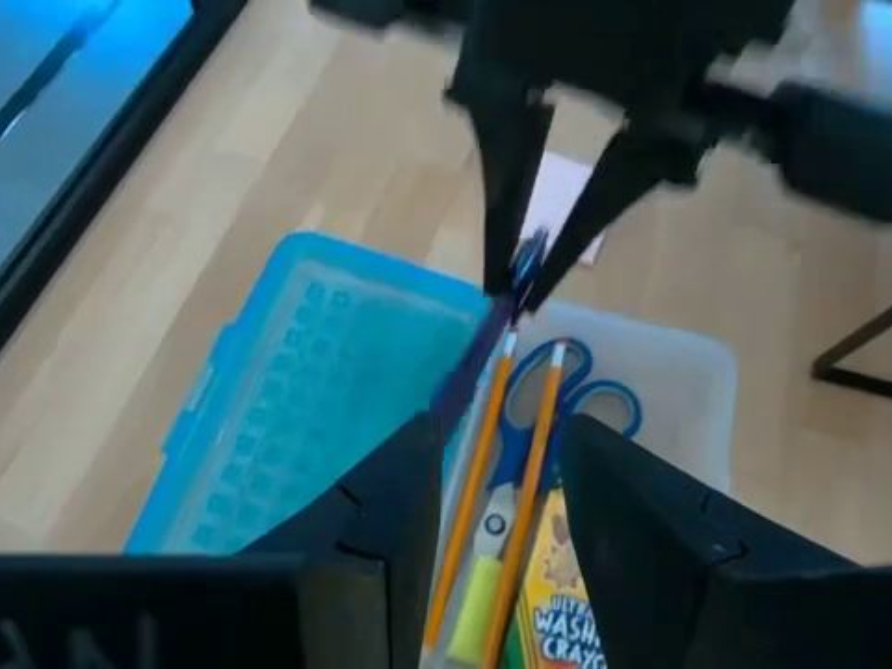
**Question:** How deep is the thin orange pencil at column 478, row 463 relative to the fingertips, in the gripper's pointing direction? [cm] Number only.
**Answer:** 19.0

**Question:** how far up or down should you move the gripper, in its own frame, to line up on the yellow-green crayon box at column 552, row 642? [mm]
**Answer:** 166 down

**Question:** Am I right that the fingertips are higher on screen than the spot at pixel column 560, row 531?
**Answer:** yes

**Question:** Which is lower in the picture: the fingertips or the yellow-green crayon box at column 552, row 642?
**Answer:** the yellow-green crayon box at column 552, row 642

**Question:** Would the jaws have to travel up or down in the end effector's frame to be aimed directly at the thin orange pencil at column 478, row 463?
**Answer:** down

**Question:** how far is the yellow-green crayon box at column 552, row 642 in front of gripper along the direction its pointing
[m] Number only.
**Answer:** 0.113

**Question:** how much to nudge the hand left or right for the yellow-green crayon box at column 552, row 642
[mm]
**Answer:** 37 to the right

